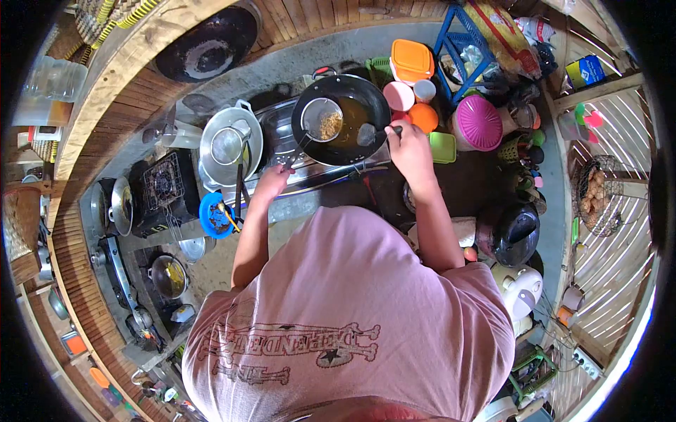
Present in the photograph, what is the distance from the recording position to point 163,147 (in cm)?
84.2

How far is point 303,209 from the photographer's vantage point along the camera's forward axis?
36.60 inches

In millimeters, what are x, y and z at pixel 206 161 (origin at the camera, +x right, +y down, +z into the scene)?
(-519, -193, 727)

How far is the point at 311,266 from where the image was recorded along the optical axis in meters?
0.31

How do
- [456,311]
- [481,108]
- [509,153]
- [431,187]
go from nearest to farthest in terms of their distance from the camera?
[456,311] → [431,187] → [481,108] → [509,153]

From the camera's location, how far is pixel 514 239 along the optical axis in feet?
1.95

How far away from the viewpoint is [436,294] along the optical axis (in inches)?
10.23

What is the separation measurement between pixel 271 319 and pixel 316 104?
2.141 ft

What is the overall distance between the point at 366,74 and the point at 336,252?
82.2cm

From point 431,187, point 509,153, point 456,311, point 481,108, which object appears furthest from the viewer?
point 509,153

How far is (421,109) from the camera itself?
734mm

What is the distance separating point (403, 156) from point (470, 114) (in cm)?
47.9

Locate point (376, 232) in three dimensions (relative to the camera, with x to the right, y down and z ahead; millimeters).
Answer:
(71, 41, 395)

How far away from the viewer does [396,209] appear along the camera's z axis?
2.927ft

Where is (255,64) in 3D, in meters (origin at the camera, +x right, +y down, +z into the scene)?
(-0.305, -0.537, 0.620)

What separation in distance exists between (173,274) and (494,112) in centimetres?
265.2

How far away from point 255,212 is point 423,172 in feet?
1.26

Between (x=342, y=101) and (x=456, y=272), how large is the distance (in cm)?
64.2

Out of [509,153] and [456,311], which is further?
[509,153]

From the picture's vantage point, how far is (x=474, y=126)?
0.62 meters

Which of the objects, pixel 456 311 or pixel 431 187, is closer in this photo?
pixel 456 311

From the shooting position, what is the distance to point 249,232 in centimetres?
48.7
